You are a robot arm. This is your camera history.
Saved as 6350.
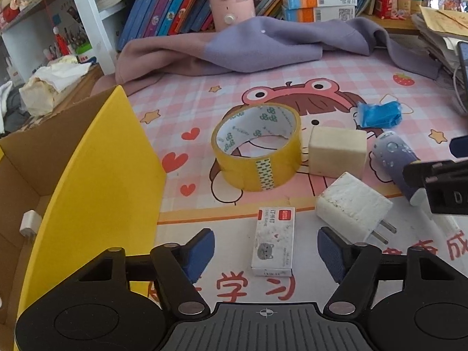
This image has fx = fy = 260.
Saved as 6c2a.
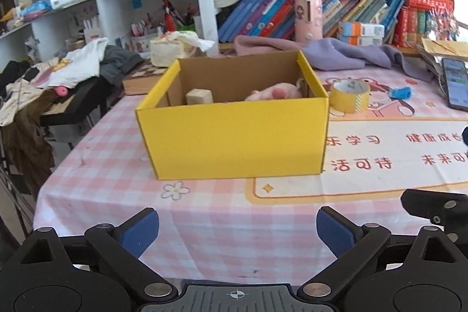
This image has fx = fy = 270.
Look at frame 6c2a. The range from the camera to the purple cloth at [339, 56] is 682 mm.
